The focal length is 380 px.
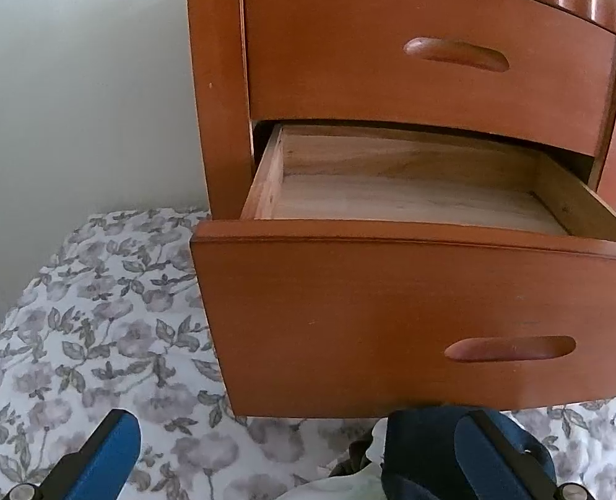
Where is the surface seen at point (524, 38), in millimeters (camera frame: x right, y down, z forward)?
(201, -207, 274)

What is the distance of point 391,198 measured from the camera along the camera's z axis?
1.376 ft

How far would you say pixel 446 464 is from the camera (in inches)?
7.45

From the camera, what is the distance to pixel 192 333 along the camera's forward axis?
477 millimetres

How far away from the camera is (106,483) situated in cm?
7.4

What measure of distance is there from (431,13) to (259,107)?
179 millimetres

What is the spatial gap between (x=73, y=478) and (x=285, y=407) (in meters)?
0.191

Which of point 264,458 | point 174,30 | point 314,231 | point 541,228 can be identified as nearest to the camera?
point 314,231

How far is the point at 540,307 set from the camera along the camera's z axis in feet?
0.615

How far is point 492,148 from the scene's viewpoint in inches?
17.52

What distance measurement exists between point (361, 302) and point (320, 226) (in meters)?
0.045

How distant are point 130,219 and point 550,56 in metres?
0.781

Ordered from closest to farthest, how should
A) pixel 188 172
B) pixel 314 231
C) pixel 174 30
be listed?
1. pixel 314 231
2. pixel 174 30
3. pixel 188 172

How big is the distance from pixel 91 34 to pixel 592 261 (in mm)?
857

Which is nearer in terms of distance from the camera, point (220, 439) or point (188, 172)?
point (220, 439)

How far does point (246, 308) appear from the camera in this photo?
0.630 ft

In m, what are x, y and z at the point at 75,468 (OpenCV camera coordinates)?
(-0.056, 0.050, 0.067)

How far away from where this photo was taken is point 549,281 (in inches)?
6.99

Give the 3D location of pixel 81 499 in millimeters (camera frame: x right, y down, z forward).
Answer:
(-52, 55, 61)

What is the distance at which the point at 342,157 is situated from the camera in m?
0.461

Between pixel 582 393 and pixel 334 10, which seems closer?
pixel 582 393

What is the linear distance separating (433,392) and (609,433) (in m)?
0.337

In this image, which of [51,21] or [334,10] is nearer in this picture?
[334,10]
